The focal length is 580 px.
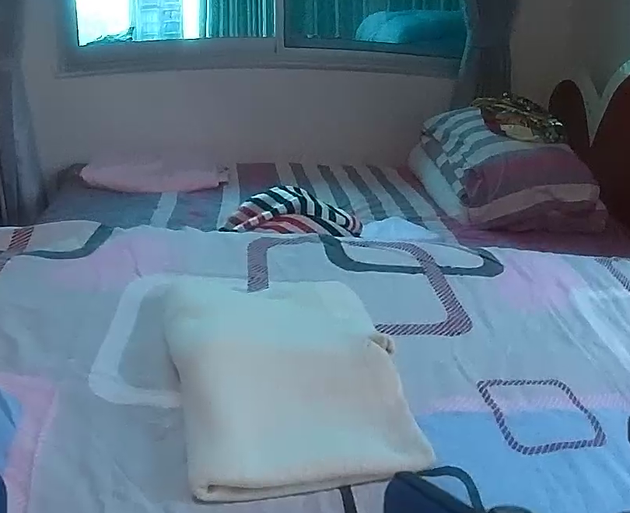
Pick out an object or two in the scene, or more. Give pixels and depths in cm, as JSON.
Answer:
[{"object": "cream cloth", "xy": [288, 386], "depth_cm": 43.2}, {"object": "patterned bedspread", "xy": [564, 308], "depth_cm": 68.7}]

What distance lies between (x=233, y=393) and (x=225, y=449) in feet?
0.168

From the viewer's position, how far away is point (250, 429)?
391 millimetres

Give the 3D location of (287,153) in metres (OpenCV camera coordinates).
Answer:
(-0.099, -0.398, 2.228)

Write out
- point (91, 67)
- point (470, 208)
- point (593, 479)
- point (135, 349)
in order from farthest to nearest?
point (91, 67) → point (470, 208) → point (135, 349) → point (593, 479)

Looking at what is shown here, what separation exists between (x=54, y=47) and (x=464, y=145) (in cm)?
151.9

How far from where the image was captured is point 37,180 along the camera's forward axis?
200.5 centimetres

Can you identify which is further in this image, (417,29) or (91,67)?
(417,29)

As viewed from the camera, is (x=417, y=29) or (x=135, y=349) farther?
(x=417, y=29)

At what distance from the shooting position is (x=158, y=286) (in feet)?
2.105

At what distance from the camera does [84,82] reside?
1.984 m

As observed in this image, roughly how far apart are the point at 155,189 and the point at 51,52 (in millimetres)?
734

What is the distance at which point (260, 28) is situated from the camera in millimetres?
2159

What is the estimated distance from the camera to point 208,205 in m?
1.742

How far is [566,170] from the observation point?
5.522 feet

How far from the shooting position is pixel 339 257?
0.764m

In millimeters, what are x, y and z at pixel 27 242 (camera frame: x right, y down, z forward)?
(-381, -27, 709)

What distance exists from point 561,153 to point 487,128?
0.270m
